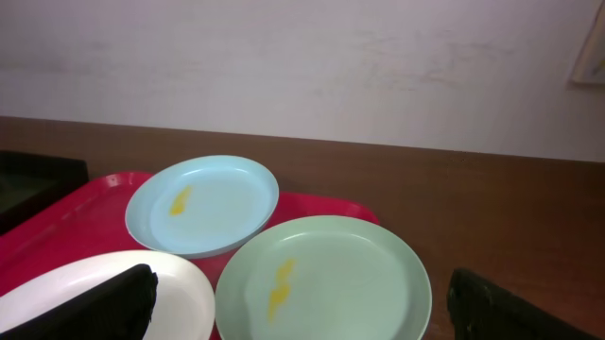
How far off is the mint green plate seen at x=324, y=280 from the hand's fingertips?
0.218 m.

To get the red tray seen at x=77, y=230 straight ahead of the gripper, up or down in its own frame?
Down.

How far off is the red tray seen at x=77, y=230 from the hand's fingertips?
0.394 m.

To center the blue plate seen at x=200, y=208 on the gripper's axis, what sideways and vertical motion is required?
Left by 0.131 m / down by 0.142 m.

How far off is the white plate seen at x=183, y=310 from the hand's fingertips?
0.226 m.

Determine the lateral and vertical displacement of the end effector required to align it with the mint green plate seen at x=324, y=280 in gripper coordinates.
Right by 0.023 m / down by 0.151 m.

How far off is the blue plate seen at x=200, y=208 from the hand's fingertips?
0.333 m.

